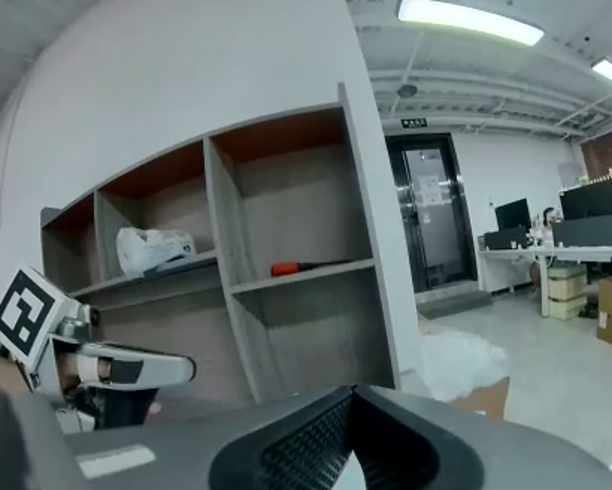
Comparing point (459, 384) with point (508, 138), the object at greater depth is point (508, 138).
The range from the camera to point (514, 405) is 73.5cm.
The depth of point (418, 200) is 308.3cm.
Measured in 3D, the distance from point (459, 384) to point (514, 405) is 93.7cm.
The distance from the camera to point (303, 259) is 48.7cm.
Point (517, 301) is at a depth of 212.2cm.
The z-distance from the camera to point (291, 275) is 35.7cm.
